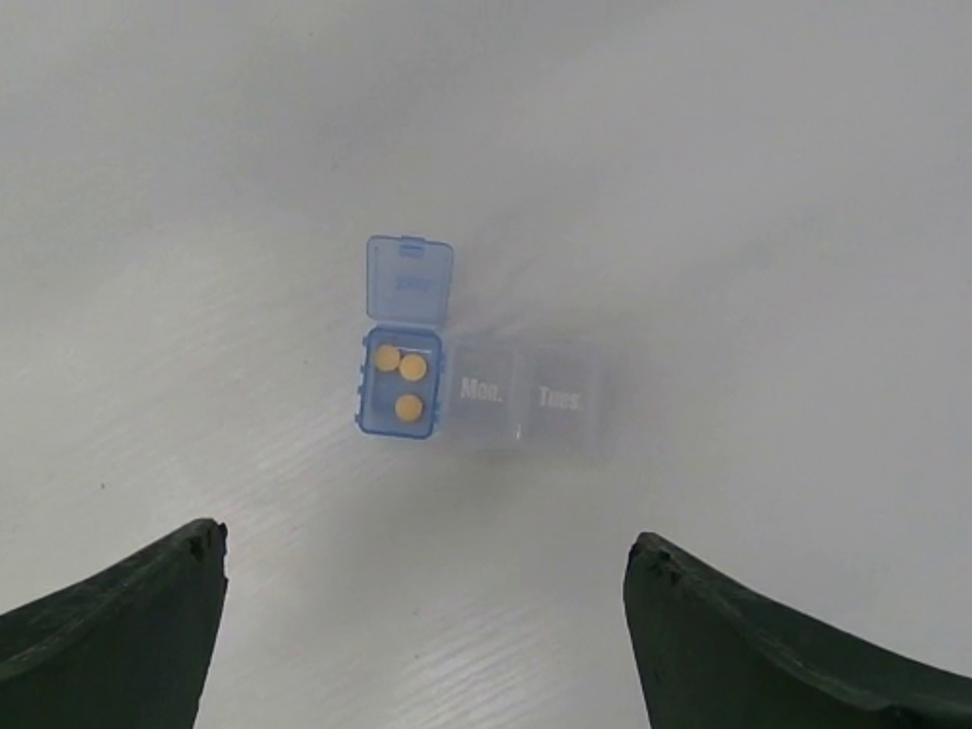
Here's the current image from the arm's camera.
### Verify: width of the blue lid located at (407, 267) > 1.6 centimeters? Yes or no?
yes

### What depth does the camera see the blue lid located at (407, 267) at? (Unit: cm) Leave out the unit.
24.5

### Could you estimate how far the pill organizer located at (485, 392) is from the camera? (Unit: cm) Leave out the unit.
27.0

